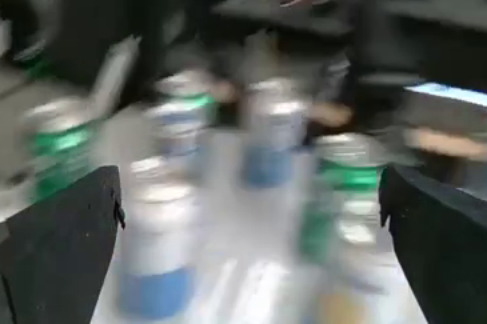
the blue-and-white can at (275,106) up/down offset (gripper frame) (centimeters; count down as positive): 11
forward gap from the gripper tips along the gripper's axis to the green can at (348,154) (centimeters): 26
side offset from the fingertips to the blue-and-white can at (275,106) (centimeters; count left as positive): -6
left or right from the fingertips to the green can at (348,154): right
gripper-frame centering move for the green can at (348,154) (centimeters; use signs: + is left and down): (-11, 12)
